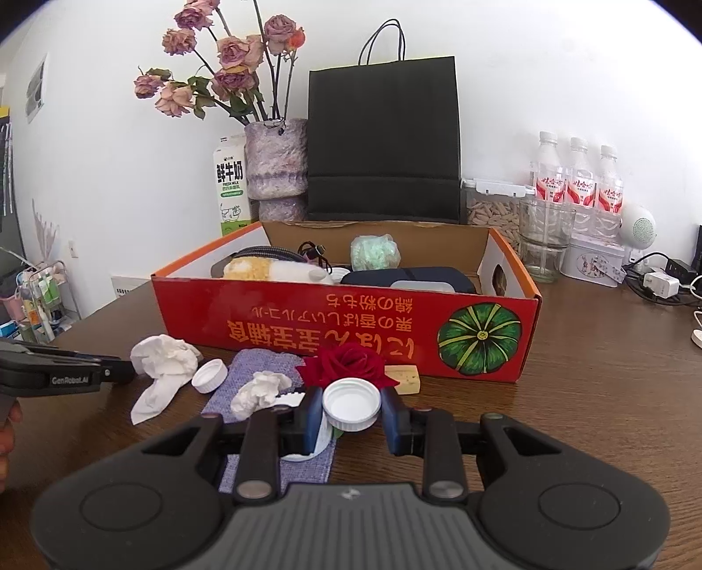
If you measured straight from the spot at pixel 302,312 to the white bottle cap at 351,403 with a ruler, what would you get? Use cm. 11.0
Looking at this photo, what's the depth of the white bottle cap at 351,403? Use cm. 14.2
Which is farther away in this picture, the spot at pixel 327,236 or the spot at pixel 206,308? spot at pixel 327,236
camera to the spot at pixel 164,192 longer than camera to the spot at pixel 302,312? Yes
